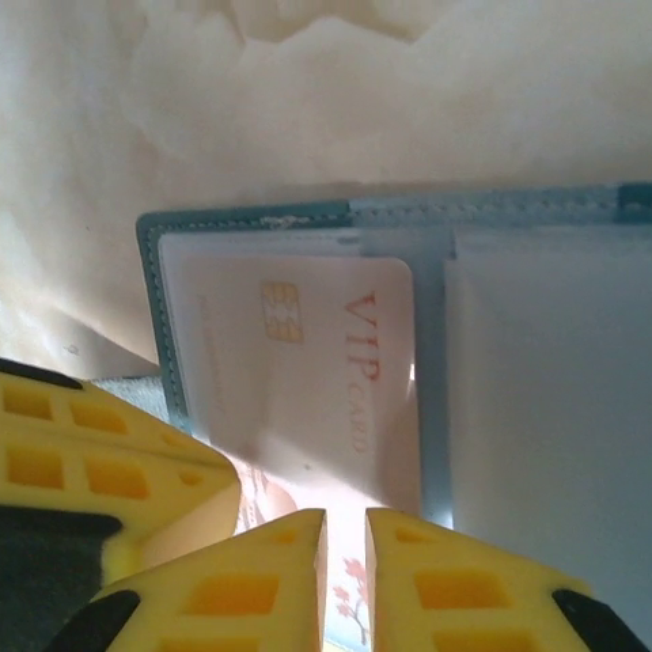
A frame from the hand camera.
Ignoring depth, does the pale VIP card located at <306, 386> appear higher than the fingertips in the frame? yes
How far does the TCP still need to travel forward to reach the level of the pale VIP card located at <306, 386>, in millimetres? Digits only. 20
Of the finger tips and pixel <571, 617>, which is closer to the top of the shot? the finger tips
